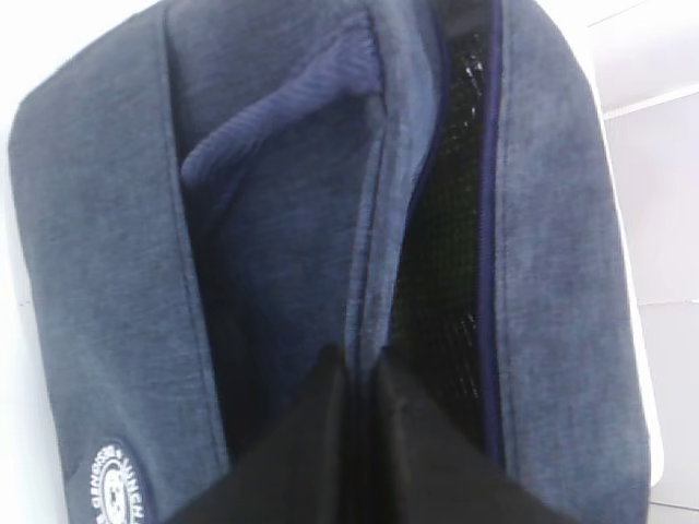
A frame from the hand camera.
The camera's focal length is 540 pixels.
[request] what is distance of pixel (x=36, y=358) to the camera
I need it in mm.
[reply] 219 millimeters
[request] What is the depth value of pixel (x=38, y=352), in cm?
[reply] 22.0 centimeters
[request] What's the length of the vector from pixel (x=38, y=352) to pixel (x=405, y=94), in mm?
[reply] 192 millimeters
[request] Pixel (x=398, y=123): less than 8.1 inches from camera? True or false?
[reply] True
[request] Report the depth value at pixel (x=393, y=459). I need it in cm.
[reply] 7.7 centimeters
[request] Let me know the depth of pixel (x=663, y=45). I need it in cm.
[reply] 79.0 centimeters
